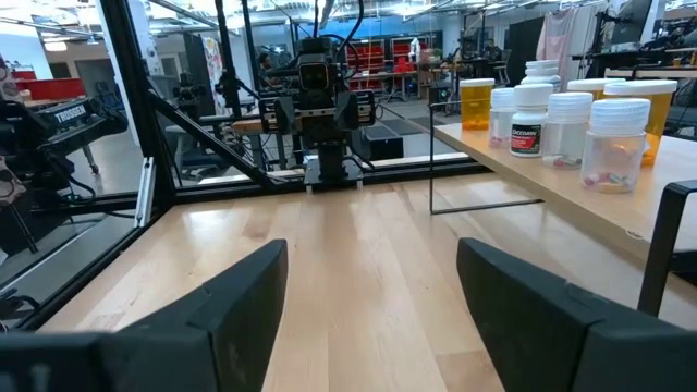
Before approaching the round white cap near column 637, row 87, the arm must first move 21.4cm to the right and 4.0cm up.
The forward distance from the fingertips along the gripper's axis to the round white cap near column 637, row 87 is 18.8cm.
To bring the tool in line with the small bottle near column 530, row 94, nudge it right.
From the hand camera's perspective, the small bottle near column 530, row 94 is offset from the gripper centerline by 2.9cm up.
